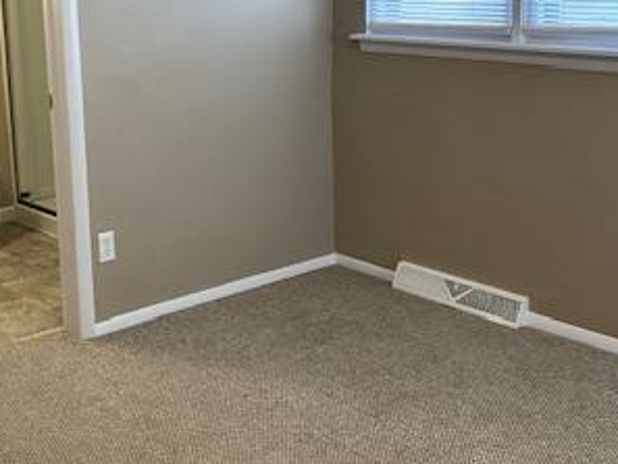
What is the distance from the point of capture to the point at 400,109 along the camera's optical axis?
161 inches

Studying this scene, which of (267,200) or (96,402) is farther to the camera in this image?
(267,200)

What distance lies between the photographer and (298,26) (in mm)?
4105

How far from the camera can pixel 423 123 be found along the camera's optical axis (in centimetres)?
402

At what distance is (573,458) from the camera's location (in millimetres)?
2934

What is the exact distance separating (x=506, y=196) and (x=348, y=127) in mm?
795

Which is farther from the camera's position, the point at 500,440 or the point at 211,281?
the point at 211,281

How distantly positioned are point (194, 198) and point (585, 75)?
150 cm

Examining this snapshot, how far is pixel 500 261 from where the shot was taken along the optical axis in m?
3.93

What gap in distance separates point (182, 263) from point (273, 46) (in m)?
0.96

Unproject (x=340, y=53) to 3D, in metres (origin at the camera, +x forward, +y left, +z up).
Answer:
(4.23, -0.13, 0.76)

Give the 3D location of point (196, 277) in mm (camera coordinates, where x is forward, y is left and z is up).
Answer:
(3993, 454, -184)

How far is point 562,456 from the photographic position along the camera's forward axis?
2.94 metres

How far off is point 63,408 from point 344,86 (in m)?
1.89

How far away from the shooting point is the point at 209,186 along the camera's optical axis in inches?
156

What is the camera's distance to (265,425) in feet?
10.1

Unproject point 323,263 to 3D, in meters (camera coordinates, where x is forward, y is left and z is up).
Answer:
(4.48, -0.06, -0.14)

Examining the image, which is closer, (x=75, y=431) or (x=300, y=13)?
(x=75, y=431)

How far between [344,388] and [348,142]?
4.41 feet

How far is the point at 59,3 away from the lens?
3316mm

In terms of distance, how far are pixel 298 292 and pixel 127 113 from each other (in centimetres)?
108
